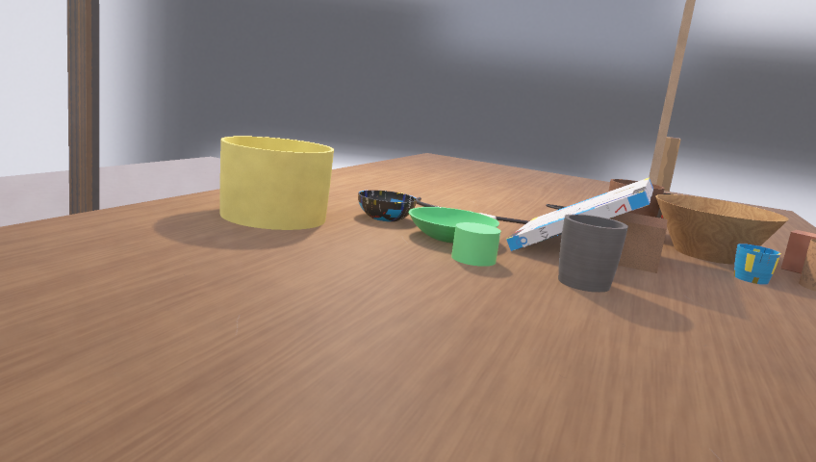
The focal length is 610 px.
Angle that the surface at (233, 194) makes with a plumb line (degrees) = 2
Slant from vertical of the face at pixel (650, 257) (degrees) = 0
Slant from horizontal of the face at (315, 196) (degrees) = 88
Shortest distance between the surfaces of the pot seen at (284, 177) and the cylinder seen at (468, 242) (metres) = 0.178
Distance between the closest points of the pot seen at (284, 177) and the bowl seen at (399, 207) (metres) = 0.049
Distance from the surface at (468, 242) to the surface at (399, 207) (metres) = 0.171
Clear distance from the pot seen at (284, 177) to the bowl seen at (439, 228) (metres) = 0.107
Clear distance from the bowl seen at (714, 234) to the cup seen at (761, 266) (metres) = 0.020
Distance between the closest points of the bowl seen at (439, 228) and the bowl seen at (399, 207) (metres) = 0.014
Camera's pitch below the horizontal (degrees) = 13
